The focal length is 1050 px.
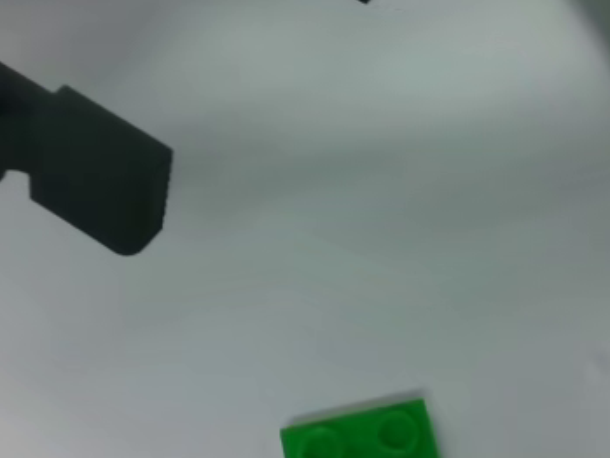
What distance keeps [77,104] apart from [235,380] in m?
0.110

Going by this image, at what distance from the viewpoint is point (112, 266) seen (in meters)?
0.267

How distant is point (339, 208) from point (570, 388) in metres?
0.072

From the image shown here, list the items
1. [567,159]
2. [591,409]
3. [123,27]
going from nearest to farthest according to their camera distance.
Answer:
[591,409]
[567,159]
[123,27]

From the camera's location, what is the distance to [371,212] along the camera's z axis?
266 millimetres

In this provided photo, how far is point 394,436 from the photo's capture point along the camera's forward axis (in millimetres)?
229

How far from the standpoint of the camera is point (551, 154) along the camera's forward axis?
26.8 cm

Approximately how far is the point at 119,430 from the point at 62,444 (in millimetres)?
13

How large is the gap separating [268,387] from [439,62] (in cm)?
10.4

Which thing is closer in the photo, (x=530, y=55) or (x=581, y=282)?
(x=581, y=282)

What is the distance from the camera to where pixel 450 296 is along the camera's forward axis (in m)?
0.251

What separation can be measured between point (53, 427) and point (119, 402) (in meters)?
0.016

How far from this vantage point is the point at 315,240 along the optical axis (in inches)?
10.37

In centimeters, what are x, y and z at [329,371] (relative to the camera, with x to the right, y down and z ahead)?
(0.6, 3.3, 24.4)

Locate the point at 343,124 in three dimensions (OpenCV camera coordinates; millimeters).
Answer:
(10, -28, 281)

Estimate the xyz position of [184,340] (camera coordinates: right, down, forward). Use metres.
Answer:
(-0.029, 0.027, 0.253)

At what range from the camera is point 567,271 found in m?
0.250

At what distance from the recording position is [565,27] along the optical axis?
11.39 inches

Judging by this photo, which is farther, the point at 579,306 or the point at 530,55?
the point at 530,55

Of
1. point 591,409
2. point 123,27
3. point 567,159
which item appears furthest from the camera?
point 123,27

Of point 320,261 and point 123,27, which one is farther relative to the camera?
point 123,27

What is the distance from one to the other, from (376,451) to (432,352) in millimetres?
29

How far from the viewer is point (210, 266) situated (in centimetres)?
26.3
